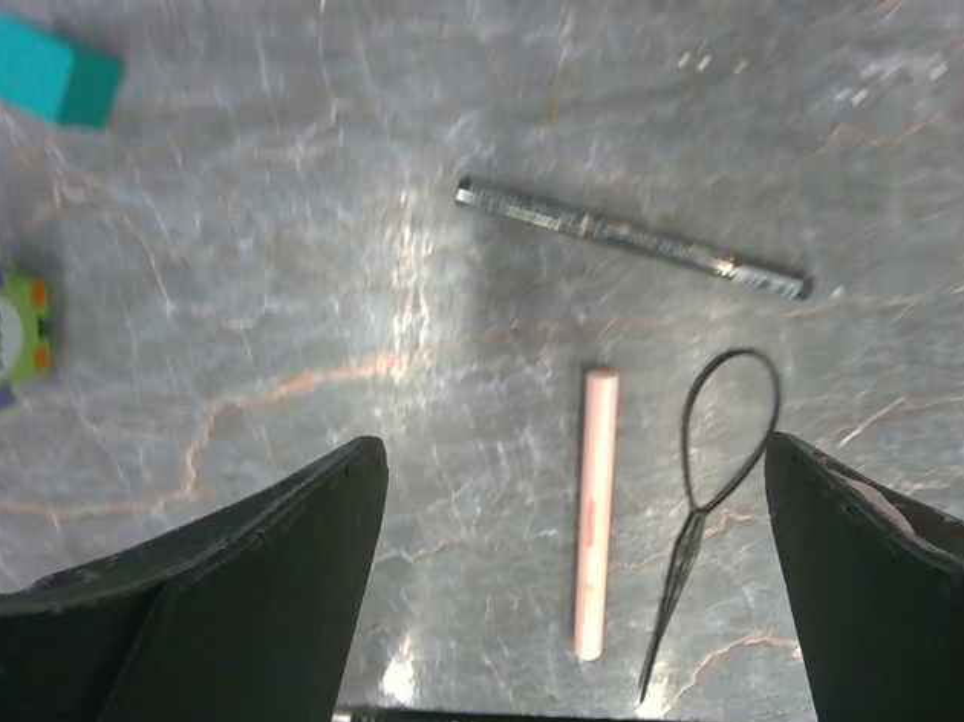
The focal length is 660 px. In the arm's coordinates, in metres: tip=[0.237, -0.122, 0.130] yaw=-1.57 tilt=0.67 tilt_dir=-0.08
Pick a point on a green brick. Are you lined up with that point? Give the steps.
Green brick: at (54, 77)
Spot straight below the gripper: (555, 352)
Error right in the image ≈ -0.159 m
Error up in the image ≈ 0.097 m
Image right, in the arm's axes = (cos(yaw), sin(yaw)) = (cos(-1.57), sin(-1.57)) = (0.001, -1.000)
Image up, in the arm's axes = (-sin(yaw), cos(yaw)) = (1.000, 0.001)
Move = error right × image right + error up × image up = -0.159 × (0.001, -1.000) + 0.097 × (1.000, 0.001) = (0.097, 0.159) m
New position = tip + move = (0.237, -0.122) + (0.097, 0.159) = (0.334, 0.037) m
Length of the move = √(0.097² + 0.159²) = 0.186 m
Lined up (within 0.02 m)? 0.186 ≥ 0.02, so no
